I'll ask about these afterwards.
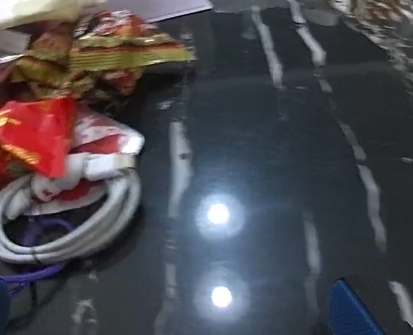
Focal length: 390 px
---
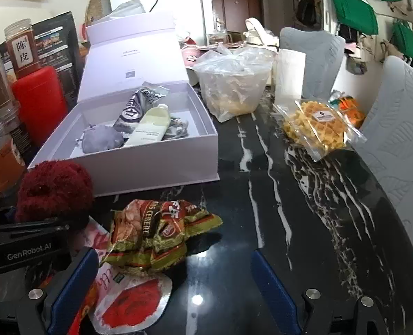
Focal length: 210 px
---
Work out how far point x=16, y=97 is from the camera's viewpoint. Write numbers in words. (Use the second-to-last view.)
one hundred ninety millimetres

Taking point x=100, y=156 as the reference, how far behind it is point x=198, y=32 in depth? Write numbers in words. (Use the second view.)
seven hundred thirty-seven millimetres

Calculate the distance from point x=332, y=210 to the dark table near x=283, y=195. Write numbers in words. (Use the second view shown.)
sixty-two millimetres

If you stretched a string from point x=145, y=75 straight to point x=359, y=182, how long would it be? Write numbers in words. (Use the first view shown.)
one hundred forty-one millimetres

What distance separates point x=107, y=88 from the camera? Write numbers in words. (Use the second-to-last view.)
one hundred ninety-six millimetres

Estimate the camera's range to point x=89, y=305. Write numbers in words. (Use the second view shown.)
one hundred thirteen millimetres

